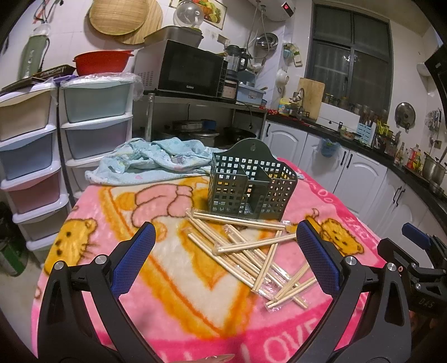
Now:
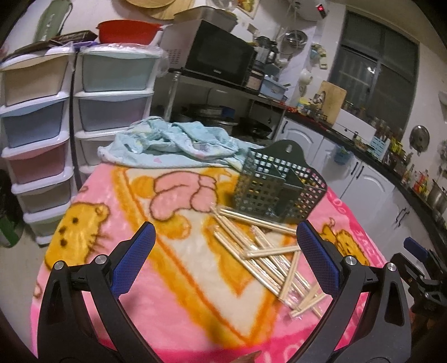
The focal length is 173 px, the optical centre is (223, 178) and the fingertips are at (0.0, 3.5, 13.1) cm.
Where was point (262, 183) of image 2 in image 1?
[228, 183]
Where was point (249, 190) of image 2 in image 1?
[216, 191]
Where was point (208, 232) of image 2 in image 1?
[183, 233]
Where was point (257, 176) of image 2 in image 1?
[221, 177]
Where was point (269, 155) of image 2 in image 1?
[235, 156]
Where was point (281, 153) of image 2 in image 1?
[246, 152]
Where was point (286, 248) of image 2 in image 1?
[261, 241]
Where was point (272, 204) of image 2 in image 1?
[243, 202]
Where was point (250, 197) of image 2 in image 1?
[219, 197]
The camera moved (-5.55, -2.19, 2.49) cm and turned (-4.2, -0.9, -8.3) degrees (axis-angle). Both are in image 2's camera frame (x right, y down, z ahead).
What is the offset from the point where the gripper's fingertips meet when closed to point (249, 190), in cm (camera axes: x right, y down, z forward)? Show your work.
In image 1: (216, 191)
Lens distortion: small
Corrected for the turn = (216, 191) rotated by (4.2, 0.9, 8.3) degrees = (218, 177)
Disparity in x = 218 - 249 = -31 px
Pixels from centre = 218 - 223 = -5 px
Depth = (focal length * move right - pixels from centre * move ahead) / disparity = (173 * (-5.55) - (-5) * 2.49) / (-31) = (-960.15 - (-12.45)) / (-31) = -947.7 / (-31) = 30.6 cm
Right of the camera = (x - centre x) * depth / focal length = (249 - 223) * 30.6 / 173 = 4.6 cm
Down from the camera = (y - centre y) * depth / focal length = (190 - 178) * 30.6 / 173 = 2.1 cm
From the fingertips = (right, down, depth) - fingertips = (4.6, 2.1, 30.6) - (0.0, 3.5, 13.1) = (4.6, -1.4, 17.5) cm
Between the fingers? no
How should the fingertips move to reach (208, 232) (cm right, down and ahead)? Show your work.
In image 1: (183, 233)
Lens distortion: too large to triangulate
Estimated depth: about 28.0 cm
Right of the camera: about -2.4 cm
Down from the camera: about 9.1 cm
From the fingertips = (right, down, depth) - fingertips = (-2.4, 9.1, 28.0) - (0.0, 3.5, 13.1) = (-2.4, 5.6, 14.9) cm
Between the fingers? no
